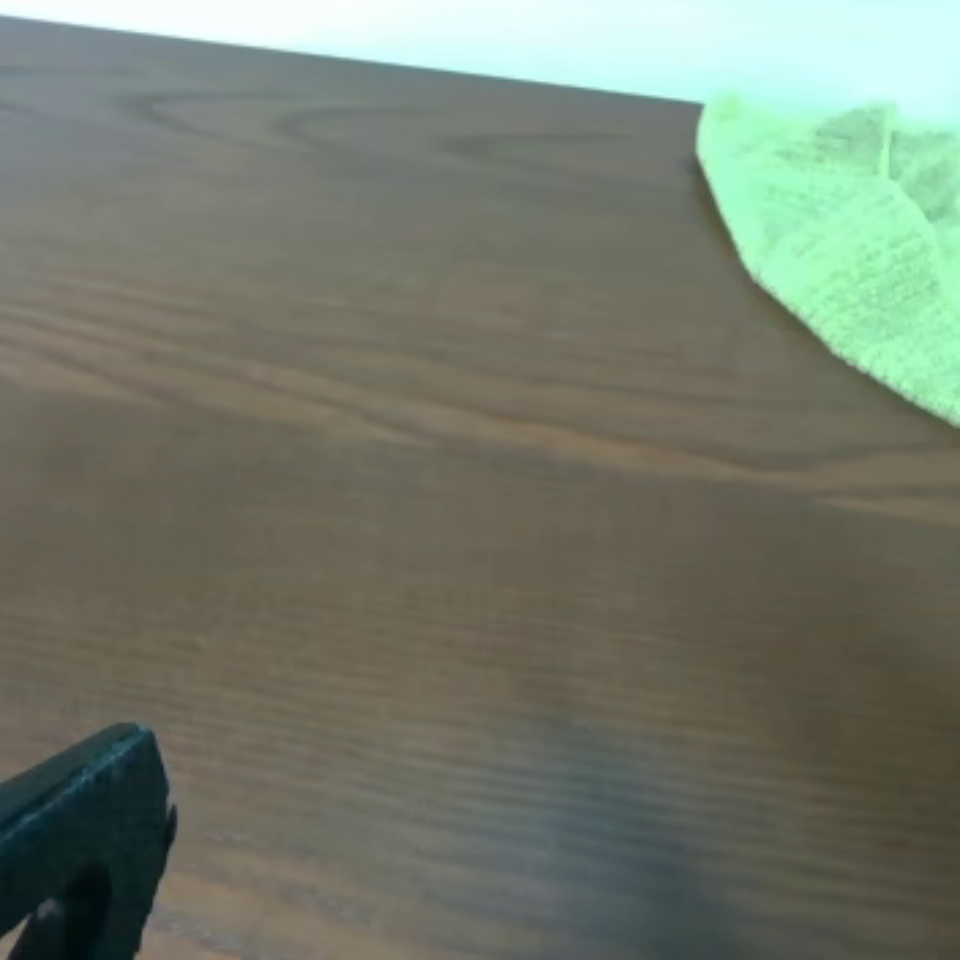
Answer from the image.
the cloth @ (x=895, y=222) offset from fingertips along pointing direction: 34.0 cm.
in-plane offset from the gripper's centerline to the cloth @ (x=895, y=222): 14.1 cm to the right / 0.5 cm up.
